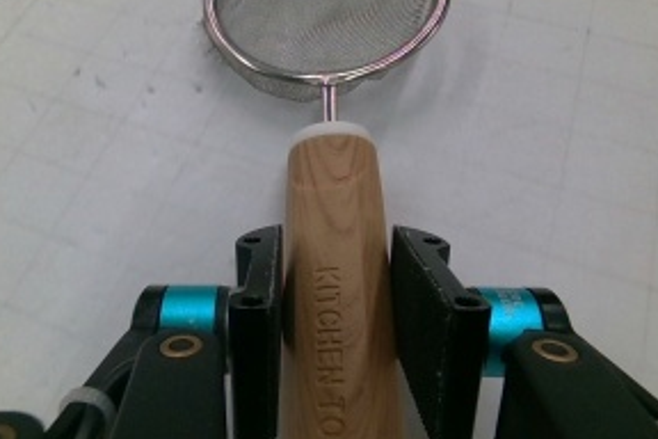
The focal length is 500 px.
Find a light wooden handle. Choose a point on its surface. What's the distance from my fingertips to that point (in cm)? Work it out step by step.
Where the fingertips would meet: pixel (332, 277), depth ≈ 11.4 cm
Light wooden handle: pixel (341, 412), depth ≈ 8.2 cm
Ahead = object depth - fingertip depth = 8.2 - 11.4 = -3.2 cm
Right of the fingertips ≈ -0.1 cm
Down from the fingertips ≈ 2.0 cm
Distance = √(ahead² + right² + down²) = √((-3.2)² + (-0.1)² + 2.0²) = 3.8 cm
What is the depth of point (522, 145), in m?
0.137
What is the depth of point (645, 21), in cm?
15.5
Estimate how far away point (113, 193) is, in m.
0.135
